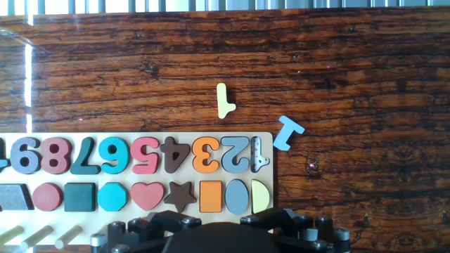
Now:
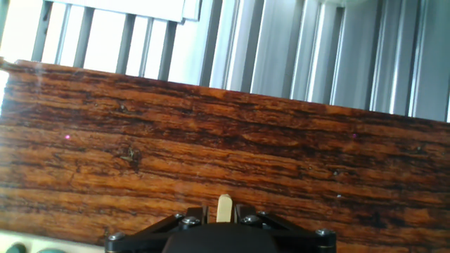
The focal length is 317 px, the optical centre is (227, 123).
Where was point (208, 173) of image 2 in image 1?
[206, 72]
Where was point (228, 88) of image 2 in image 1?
[209, 9]
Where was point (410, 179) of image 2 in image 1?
[348, 51]
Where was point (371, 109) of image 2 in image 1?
[314, 6]
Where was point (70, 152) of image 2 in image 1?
[109, 72]
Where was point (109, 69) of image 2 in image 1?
[123, 10]
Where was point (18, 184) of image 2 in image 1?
[78, 100]
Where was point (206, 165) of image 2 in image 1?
[204, 67]
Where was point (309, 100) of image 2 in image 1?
[269, 7]
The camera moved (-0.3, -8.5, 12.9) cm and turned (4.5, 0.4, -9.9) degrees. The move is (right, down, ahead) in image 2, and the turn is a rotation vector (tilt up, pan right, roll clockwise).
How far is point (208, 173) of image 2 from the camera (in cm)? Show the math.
Match in image 1: (206, 72)
Lens distortion: small
Without the rotation = (206, 72) rotated by (-4.5, -0.4, 9.9) degrees = (211, 94)
Shift in y = 94 - 173 = -79 px
Pixels from centre = 94 - 123 = -29 px
Depth = (focal length · move down - pixels from centre · move ahead) / shift = (317 · (-8.5) - (-29) · 12.9) / (-79) = (-2694.5 - (-374.1)) / (-79) = -2320.4 / (-79) = 29.4 cm
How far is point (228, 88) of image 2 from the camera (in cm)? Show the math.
Match in image 1: (209, 9)
Lens distortion: small
Without the rotation = (209, 9) rotated by (-4.5, -0.4, 9.9) degrees = (225, 35)
Shift in y = 35 - 88 = -53 px
Pixels from centre = 35 - 123 = -88 px
Depth = (focal length · move down - pixels from centre · move ahead) / shift = (317 · (-8.5) - (-88) · 12.9) / (-53) = (-2694.5 - (-1135.2)) / (-53) = -1559.3 / (-53) = 29.4 cm
